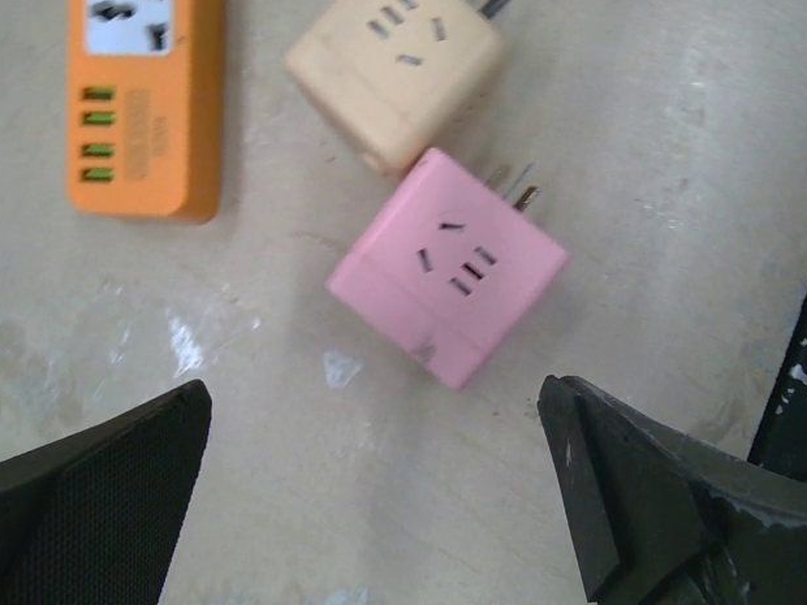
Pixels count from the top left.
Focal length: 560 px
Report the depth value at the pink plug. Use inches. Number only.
7.2

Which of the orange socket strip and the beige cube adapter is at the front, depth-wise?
beige cube adapter

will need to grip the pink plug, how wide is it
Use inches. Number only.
2.2

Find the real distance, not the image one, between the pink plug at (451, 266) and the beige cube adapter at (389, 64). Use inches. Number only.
2.7

